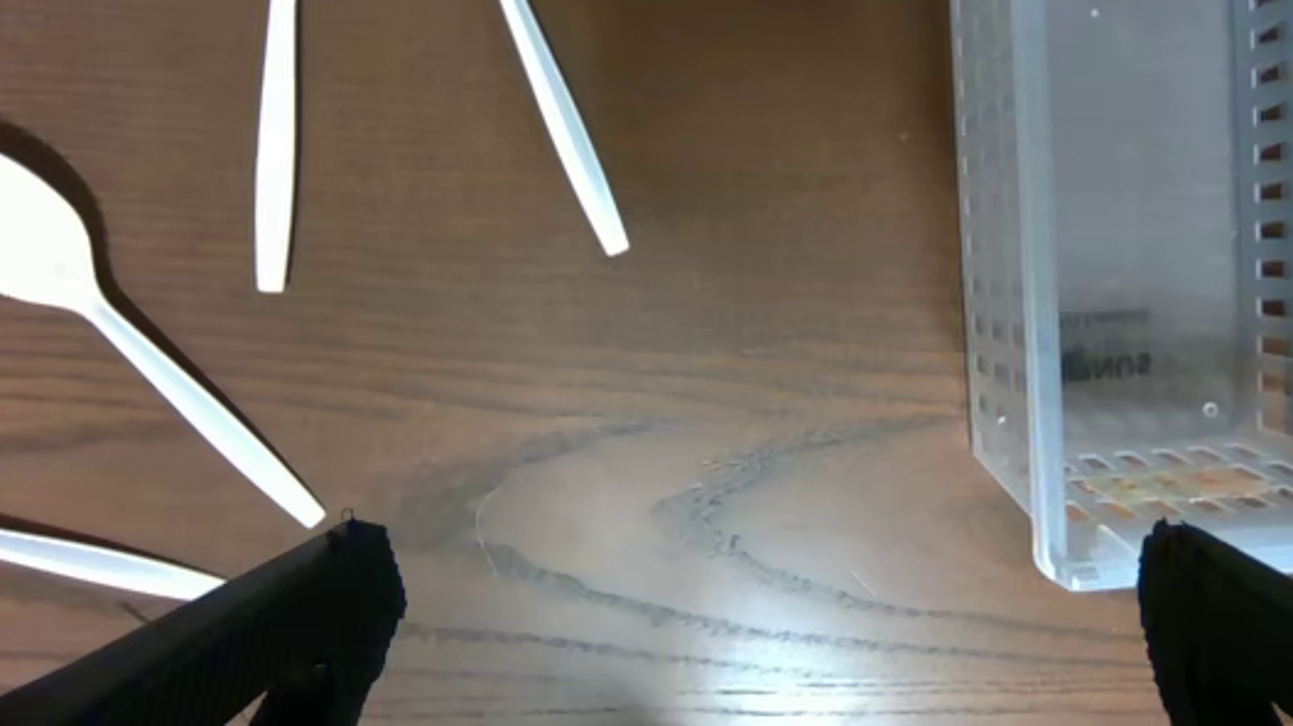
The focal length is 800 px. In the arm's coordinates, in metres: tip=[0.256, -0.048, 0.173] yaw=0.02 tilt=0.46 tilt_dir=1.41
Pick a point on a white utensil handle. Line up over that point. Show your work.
White utensil handle: pixel (209, 418)
Going straight down, the gripper lands at: (710, 379)
Error right in the image ≈ -0.171 m
Error up in the image ≈ -0.013 m
Image right, in the arm's axes = (cos(yaw), sin(yaw)) = (cos(0.02), sin(0.02)) = (1.000, 0.020)
Image up, in the arm's axes = (-sin(yaw), cos(yaw)) = (-0.020, 1.000)
Move = error right * image right + error up * image up = -0.171 * (1.000, 0.020) + (-0.013) * (-0.020, 1.000) = (-0.171, -0.016) m
Target = tip + move = (0.256, -0.048) + (-0.171, -0.016) = (0.085, -0.064) m
Length of the move = sqrt((-0.171)^2 + (-0.016)^2) = 0.172 m
Already lined up (within 0.02 m)? 0.172 >= 0.02, so no
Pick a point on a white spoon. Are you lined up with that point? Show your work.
White spoon: pixel (30, 251)
Going straight down, the gripper lands at: (710, 379)
Error right in the image ≈ -0.224 m
Error up in the image ≈ 0.043 m
Image right, in the arm's axes = (cos(yaw), sin(yaw)) = (cos(0.02), sin(0.02)) = (1.000, 0.020)
Image up, in the arm's axes = (-sin(yaw), cos(yaw)) = (-0.020, 1.000)
Move = error right * image right + error up * image up = -0.224 * (1.000, 0.020) + 0.043 * (-0.020, 1.000) = (-0.225, 0.039) m
Target = tip + move = (0.256, -0.048) + (-0.225, 0.039) = (0.031, -0.009) m
Length of the move = sqrt((-0.225)^2 + 0.039^2) = 0.228 m
Lined up (within 0.02 m)? 0.228 >= 0.02, so no
